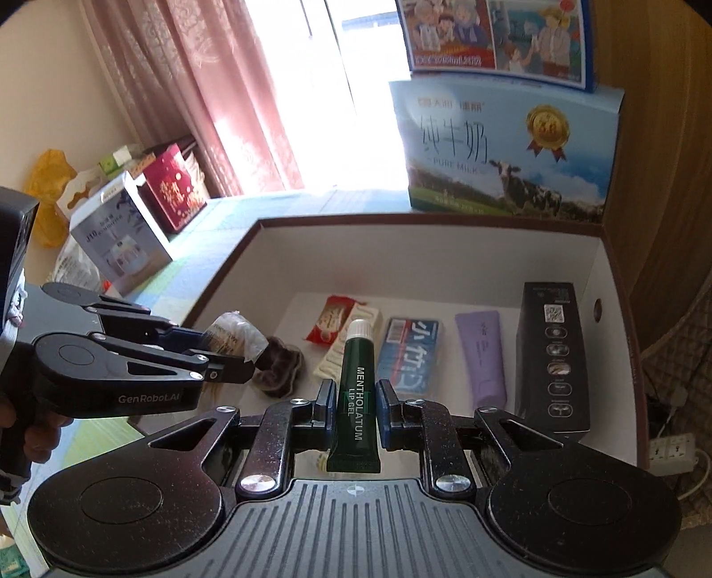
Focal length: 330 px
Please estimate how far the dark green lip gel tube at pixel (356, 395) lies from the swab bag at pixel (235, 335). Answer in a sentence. I get 11.8 cm.
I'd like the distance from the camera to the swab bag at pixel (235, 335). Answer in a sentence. It's roughly 21.2 cm from the lens.
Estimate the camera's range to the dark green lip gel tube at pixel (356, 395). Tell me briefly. 12.7 cm from the camera.
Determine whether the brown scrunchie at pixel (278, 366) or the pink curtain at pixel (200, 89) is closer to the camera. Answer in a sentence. The brown scrunchie sits closer.
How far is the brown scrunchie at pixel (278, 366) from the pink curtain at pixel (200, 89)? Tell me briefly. ~155.2 cm
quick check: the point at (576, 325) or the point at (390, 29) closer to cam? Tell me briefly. The point at (576, 325).
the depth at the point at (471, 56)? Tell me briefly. 27.3 cm.
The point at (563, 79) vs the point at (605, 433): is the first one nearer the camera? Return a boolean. False
